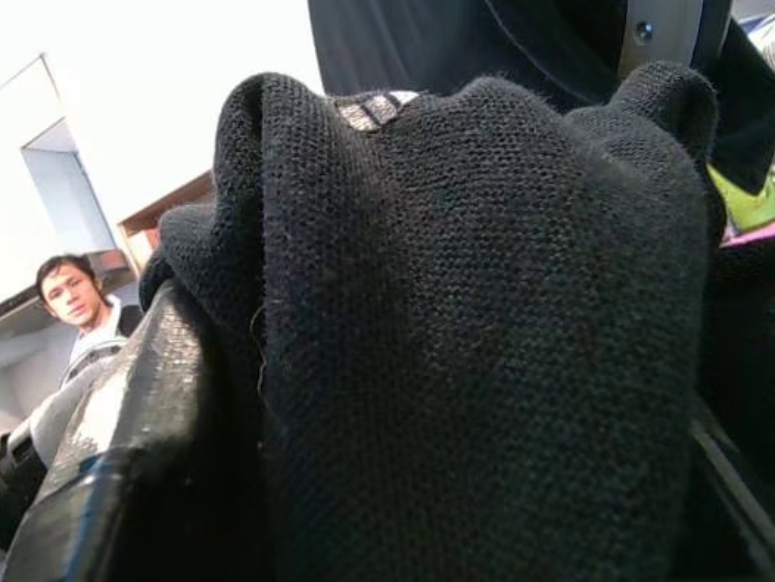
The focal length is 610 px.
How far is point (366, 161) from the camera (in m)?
0.068
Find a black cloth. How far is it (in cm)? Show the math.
Location: (448, 293)
Opposite edges: (221, 343), (698, 329)
Apparent size = √((698 − 221)² + (343 − 329)²) = 477 px
Real size ≈ 4.9 cm
Depth = focal length × real size / apparent size = 610 × 4.9 / 477 = 6.3 cm
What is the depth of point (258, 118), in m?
0.072
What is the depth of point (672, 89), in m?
0.088
